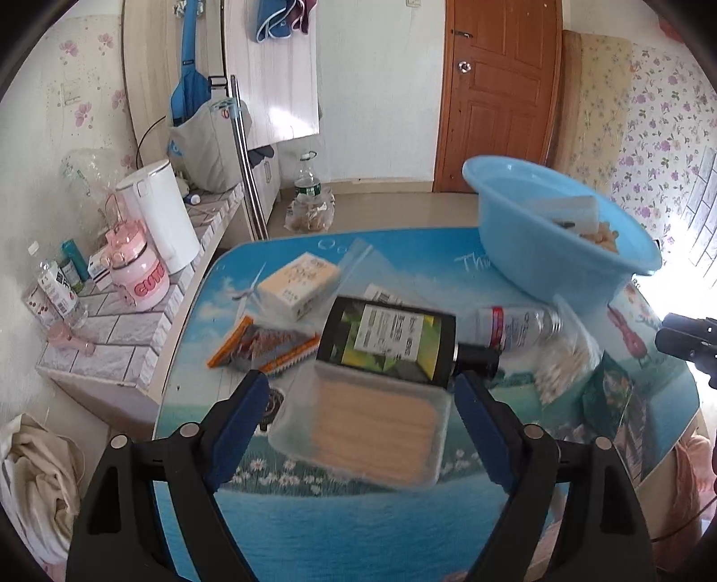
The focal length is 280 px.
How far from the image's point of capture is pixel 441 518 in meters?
0.115

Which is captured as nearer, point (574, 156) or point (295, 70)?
point (295, 70)

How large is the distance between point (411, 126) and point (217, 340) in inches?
64.76

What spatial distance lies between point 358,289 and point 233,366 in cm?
11.4

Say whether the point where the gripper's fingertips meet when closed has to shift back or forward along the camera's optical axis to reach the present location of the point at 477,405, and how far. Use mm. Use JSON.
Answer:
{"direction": "back", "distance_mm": 44}

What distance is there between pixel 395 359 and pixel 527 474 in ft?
0.410

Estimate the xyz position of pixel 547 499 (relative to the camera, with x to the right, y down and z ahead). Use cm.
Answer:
(4.4, 4.7, 4.0)

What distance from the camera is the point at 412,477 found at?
0.134 meters

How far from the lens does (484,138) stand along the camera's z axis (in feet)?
4.695

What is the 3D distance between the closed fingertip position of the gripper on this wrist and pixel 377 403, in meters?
0.041

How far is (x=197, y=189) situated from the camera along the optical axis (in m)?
0.765

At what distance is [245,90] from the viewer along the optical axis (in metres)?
0.660

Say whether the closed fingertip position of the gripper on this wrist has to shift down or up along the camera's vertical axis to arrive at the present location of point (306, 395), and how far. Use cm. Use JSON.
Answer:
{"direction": "down", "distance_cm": 3.1}

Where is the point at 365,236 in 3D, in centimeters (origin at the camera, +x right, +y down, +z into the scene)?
(0.6, -7.6, 32.6)

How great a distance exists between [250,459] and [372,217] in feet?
4.660

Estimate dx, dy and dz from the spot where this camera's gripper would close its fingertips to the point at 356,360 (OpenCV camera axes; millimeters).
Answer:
(-2, 5, 45)

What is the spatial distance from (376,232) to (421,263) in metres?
0.077

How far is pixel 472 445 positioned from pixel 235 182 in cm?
89.8

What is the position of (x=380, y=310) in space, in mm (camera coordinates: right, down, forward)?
(14, 8, 192)

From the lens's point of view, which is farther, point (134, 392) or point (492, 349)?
point (134, 392)

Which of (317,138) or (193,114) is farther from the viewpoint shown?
(317,138)

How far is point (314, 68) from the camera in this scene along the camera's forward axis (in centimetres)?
74.3

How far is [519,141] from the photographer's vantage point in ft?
4.680

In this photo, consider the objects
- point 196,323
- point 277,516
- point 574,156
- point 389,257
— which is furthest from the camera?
point 574,156

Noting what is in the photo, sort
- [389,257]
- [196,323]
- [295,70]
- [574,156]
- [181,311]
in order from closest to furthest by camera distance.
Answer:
[196,323] < [389,257] < [181,311] < [295,70] < [574,156]

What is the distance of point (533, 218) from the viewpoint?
0.548ft

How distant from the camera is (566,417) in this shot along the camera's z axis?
150 millimetres
